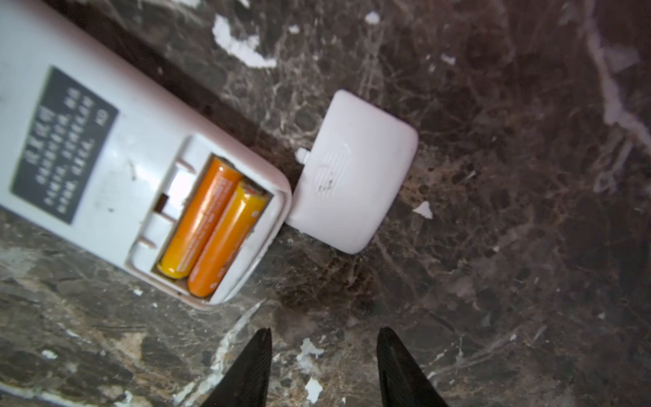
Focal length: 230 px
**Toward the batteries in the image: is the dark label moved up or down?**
down

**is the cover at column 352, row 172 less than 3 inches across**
yes

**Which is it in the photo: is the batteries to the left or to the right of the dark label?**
right

